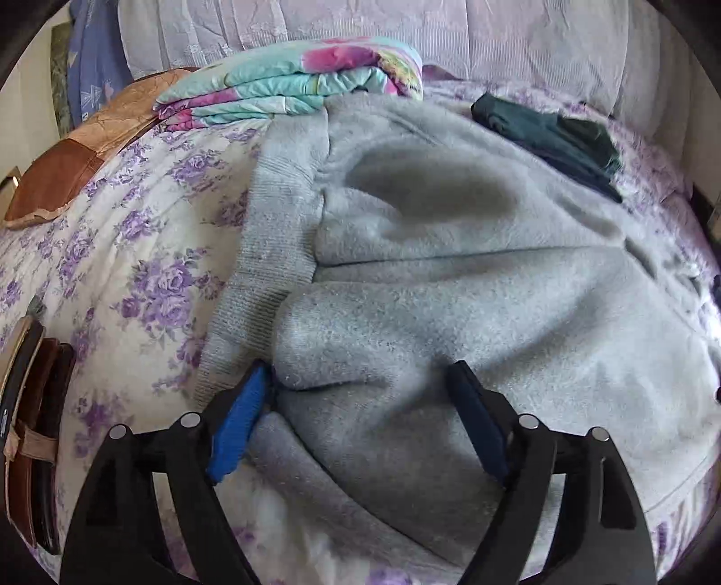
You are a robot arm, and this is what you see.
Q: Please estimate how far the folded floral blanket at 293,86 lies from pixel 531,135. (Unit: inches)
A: 14.1 inches
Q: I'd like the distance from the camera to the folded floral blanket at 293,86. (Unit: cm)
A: 28.8 centimetres
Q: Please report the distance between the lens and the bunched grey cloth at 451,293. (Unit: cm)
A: 10.4 centimetres
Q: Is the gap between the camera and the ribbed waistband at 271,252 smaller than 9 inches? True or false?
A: true
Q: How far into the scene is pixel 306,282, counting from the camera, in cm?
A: 12.1 centimetres
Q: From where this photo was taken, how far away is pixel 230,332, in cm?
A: 11.2 centimetres
